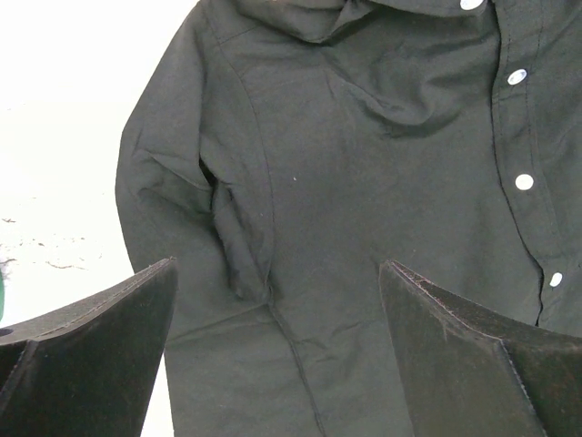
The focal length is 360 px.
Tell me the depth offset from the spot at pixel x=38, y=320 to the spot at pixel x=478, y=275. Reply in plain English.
The spot at pixel x=478, y=275 is more remote from the camera than the spot at pixel x=38, y=320 by 0.21 metres.
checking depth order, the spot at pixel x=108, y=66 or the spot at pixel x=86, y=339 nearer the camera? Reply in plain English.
For the spot at pixel x=108, y=66 versus the spot at pixel x=86, y=339, closer to the camera is the spot at pixel x=86, y=339.
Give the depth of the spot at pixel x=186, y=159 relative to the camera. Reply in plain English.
The camera sees the spot at pixel x=186, y=159 at a depth of 0.24 metres.
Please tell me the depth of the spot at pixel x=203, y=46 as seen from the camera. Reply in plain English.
The spot at pixel x=203, y=46 has a depth from the camera of 0.25 metres.
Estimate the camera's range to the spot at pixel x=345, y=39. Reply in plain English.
From where the picture was taken, the spot at pixel x=345, y=39 is about 0.26 metres away.
